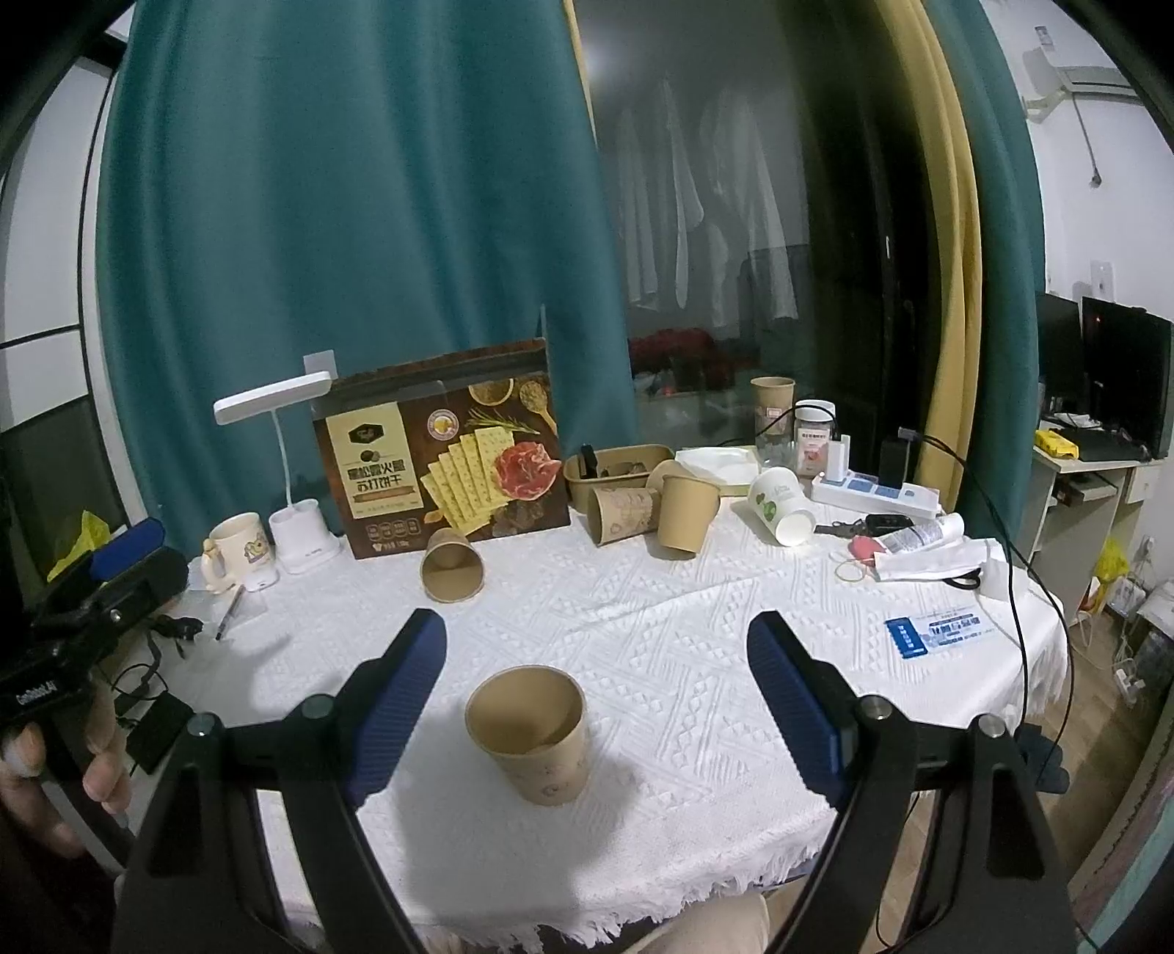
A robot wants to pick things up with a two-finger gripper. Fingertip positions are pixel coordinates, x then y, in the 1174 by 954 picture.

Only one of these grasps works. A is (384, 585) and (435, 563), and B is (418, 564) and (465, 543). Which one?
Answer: B

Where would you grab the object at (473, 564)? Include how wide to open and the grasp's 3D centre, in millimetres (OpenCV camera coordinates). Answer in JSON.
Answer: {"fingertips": [[418, 563], [484, 547]], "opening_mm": 85, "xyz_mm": [-168, 76, 513]}

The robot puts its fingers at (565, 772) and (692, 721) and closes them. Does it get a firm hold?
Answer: No

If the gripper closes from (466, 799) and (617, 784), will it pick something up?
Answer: No

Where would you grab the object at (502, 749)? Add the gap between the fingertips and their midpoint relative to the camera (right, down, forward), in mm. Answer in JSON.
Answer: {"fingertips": [[468, 753], [598, 710]], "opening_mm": 90, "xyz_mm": [-38, 155, 257]}

